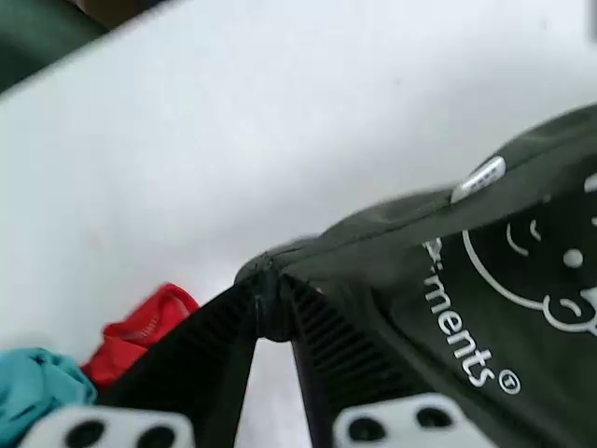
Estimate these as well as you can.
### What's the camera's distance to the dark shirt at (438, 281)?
25.5 centimeters

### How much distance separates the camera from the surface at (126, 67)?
35.5 centimeters

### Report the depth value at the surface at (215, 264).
30.7 centimeters

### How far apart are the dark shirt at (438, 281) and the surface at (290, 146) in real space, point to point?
13.8 centimeters

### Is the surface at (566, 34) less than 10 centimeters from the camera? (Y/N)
N

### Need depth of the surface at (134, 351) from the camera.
28.1 centimeters

